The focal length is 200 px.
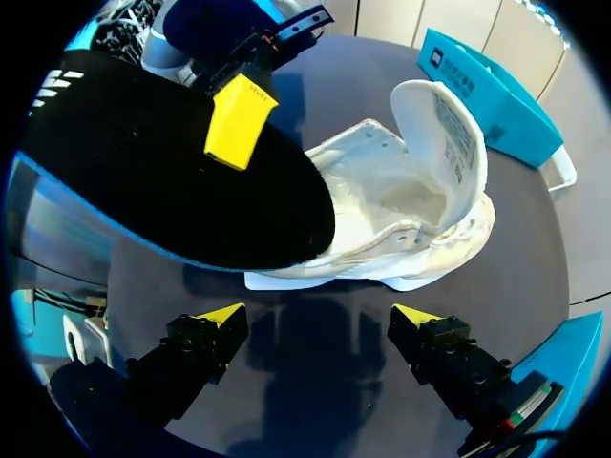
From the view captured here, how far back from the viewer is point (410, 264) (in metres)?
0.15

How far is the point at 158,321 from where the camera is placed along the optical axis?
0.572 feet

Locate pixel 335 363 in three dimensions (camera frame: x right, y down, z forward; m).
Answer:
(0.016, 0.126, 0.169)

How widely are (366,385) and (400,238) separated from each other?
0.17m

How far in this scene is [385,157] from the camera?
128mm

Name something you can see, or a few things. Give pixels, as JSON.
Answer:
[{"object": "shoe", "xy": [407, 205]}, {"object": "insole", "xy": [143, 172]}]

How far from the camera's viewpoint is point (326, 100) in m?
0.29

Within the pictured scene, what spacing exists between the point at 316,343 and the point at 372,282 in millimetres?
83

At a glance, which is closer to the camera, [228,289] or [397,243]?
[397,243]

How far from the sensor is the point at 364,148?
12.6 centimetres

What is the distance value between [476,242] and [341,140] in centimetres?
15.9

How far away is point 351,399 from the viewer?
15.4 centimetres

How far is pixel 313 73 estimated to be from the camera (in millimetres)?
326

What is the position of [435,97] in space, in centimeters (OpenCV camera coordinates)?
(5.1, -6.0, 6.2)

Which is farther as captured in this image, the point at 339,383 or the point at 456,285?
the point at 456,285

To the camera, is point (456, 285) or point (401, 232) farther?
point (456, 285)

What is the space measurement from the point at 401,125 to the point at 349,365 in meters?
0.21

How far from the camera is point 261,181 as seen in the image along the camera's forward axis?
0.08m
